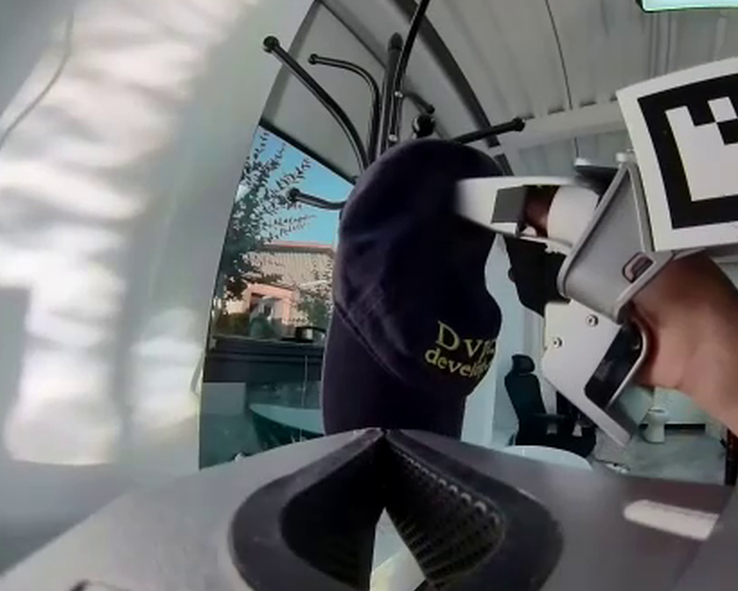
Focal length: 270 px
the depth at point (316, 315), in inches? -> 35.6 in
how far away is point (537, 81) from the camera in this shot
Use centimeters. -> 132.7 cm
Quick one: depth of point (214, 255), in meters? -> 0.403 m
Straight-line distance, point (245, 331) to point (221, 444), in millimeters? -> 333 mm
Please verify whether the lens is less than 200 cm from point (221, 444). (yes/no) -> Yes
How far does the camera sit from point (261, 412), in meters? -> 0.737 m
